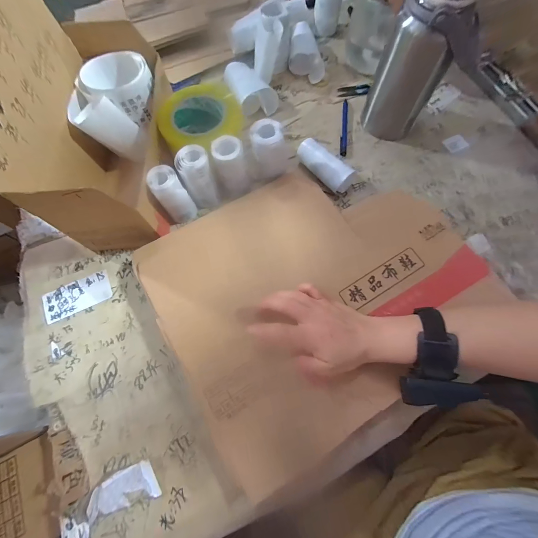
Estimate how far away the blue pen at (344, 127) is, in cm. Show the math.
Opposite edges: (346, 99), (343, 157)
True span parallel to the image plane ≈ 10.7 cm
Span in the image = sqrt((346 - 343)^2 + (157 - 99)^2) = 58 px
Focal length ≈ 270 px
Depth = focal length * true span / span in the image = 270 * 10.7 / 58 = 49.8 cm
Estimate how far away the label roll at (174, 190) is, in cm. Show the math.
Opposite edges: (153, 167), (188, 222)
True span parallel to the image plane ≈ 9.7 cm
Span in the image = sqrt((188 - 153)^2 + (222 - 167)^2) = 65 px
Depth = focal length * true span / span in the image = 270 * 9.7 / 65 = 40.3 cm
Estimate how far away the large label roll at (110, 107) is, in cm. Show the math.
Opposite edges: (132, 51), (132, 161)
True span parallel to the image plane ≈ 17.8 cm
Span in the image = 161 - 51 = 110 px
Depth = focal length * true span / span in the image = 270 * 17.8 / 110 = 43.7 cm
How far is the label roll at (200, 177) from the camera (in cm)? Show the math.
Opposite edges: (188, 145), (208, 209)
True span parallel to the image plane ≈ 10.1 cm
Span in the image = sqrt((208 - 188)^2 + (209 - 145)^2) = 67 px
Depth = focal length * true span / span in the image = 270 * 10.1 / 67 = 40.7 cm
